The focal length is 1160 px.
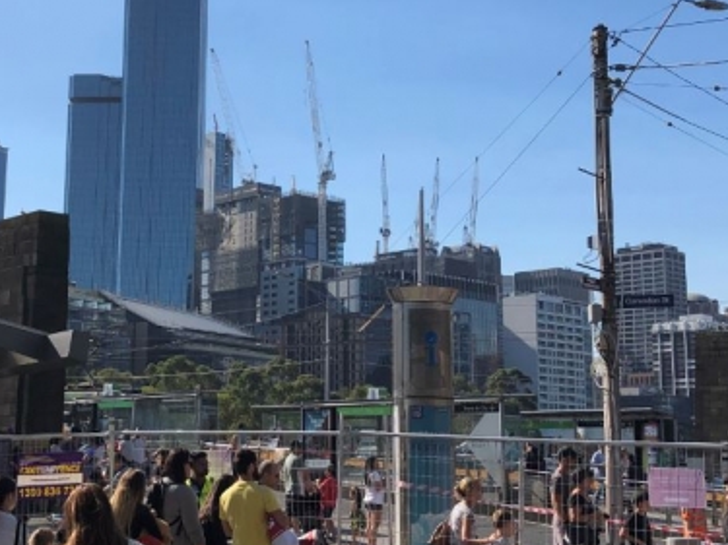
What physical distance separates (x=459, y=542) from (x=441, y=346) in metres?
9.68

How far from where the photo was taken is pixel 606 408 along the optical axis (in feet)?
69.1

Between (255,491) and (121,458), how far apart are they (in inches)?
160

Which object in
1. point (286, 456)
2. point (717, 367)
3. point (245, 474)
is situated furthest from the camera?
point (717, 367)

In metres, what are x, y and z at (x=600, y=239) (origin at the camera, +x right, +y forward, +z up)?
(4.35, 22.27, 0.62)

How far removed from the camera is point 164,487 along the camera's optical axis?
936cm

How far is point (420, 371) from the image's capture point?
20.1 metres

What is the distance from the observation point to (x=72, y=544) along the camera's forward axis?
6199mm

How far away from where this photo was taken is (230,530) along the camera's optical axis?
32.5ft

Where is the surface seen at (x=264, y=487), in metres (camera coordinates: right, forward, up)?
(-0.82, 9.58, -1.77)

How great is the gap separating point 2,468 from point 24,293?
11.9 metres

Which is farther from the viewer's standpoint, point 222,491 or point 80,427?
point 80,427

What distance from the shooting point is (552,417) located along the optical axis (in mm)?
33098

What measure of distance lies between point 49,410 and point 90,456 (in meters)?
10.1

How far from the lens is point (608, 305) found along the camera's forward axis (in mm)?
22258

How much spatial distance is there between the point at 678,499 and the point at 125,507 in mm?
4503

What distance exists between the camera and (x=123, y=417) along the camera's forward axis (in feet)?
127

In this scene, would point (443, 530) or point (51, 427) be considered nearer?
point (443, 530)

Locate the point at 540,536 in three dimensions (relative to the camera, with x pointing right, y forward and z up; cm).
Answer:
(167, 1151, -253)

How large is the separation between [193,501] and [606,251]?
14.4 m

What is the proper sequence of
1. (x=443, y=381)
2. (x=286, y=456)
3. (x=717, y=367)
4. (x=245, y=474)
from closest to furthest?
(x=245, y=474) → (x=286, y=456) → (x=443, y=381) → (x=717, y=367)

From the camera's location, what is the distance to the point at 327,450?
1208cm

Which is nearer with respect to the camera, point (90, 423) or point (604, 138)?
point (604, 138)
